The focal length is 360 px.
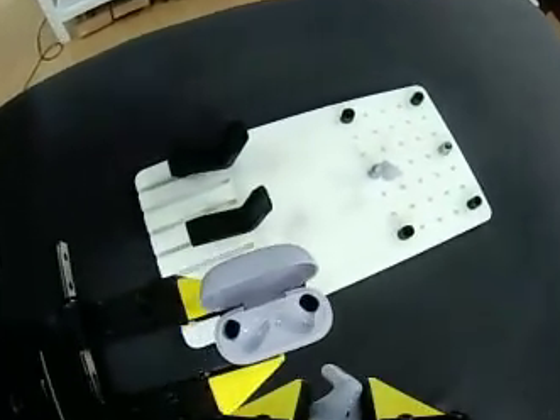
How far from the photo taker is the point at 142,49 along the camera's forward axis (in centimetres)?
35.9

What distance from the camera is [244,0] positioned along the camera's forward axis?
4.615 ft

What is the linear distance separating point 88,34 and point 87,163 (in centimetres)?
148.2

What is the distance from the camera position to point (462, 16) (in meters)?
0.402

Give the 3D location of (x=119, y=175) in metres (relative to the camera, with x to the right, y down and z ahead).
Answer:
(-0.150, -0.035, 0.310)

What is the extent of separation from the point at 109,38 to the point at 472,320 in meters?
1.676

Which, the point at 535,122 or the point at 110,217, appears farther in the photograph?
the point at 535,122

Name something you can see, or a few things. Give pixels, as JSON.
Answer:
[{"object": "earbud", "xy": [337, 395]}]

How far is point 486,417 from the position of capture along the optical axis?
0.804ft

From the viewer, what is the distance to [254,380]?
0.139 m

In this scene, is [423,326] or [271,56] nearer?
[423,326]

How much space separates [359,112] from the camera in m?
0.328

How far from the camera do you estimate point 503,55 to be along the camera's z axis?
38.4 centimetres

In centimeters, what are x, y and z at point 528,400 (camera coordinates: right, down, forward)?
(23.6, 18.3, 24.8)

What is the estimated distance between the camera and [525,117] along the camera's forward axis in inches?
13.80

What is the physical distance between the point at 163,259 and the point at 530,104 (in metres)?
0.449

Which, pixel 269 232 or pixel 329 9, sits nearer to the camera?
pixel 269 232

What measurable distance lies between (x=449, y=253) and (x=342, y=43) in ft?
0.828
